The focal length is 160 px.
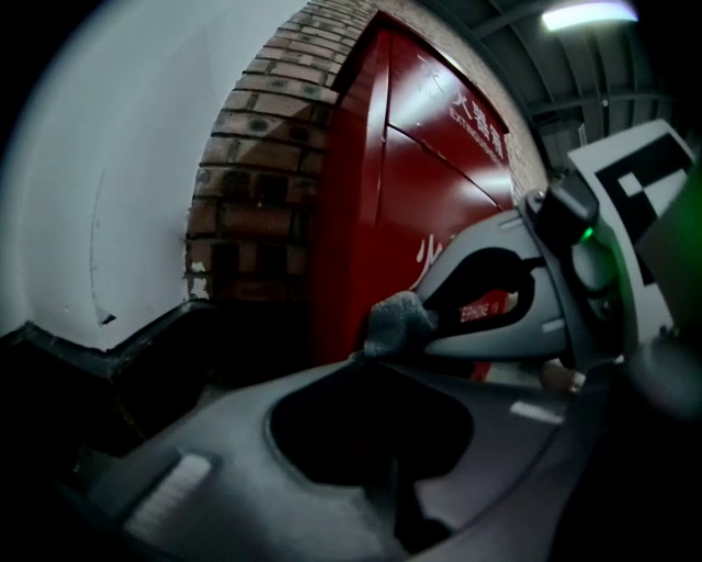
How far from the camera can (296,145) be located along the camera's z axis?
0.240m

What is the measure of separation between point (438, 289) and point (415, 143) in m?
0.124

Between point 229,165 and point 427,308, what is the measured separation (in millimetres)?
345

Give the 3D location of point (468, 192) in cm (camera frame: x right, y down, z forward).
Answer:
(12.5, -9.8, 15.6)

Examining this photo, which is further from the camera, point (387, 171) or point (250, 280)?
point (250, 280)

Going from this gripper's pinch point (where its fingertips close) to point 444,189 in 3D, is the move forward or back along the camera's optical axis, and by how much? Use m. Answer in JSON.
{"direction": "forward", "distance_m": 0.026}

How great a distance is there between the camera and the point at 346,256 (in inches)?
4.45

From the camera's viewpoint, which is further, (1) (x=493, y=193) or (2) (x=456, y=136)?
(1) (x=493, y=193)

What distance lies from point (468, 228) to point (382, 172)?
72 millimetres

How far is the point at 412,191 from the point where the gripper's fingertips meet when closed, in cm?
12.7

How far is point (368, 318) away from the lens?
0.372 ft

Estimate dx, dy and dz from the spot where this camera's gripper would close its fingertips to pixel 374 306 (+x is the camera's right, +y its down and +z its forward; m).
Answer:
(0.003, -0.034, 0.001)

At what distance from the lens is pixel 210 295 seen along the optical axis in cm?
22.0

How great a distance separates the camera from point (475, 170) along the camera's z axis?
160 mm

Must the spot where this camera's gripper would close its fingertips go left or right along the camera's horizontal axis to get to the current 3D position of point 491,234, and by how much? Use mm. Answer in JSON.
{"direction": "right", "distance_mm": 77}

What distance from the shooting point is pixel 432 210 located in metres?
0.131

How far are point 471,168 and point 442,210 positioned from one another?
0.304 ft

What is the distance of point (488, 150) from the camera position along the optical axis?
177 millimetres

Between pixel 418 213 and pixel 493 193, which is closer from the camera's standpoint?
pixel 418 213

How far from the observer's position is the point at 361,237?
104mm

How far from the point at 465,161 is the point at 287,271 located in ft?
0.985

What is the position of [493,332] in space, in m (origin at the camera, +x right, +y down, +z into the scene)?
(0.075, 0.030, 0.076)

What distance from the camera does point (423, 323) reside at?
9.3cm

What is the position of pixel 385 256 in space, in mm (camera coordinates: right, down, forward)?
(19, -16, 114)

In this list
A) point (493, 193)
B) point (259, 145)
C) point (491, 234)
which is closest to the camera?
point (491, 234)

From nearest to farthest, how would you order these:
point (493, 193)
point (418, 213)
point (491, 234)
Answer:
point (491, 234) → point (418, 213) → point (493, 193)

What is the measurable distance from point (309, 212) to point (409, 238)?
0.691 ft
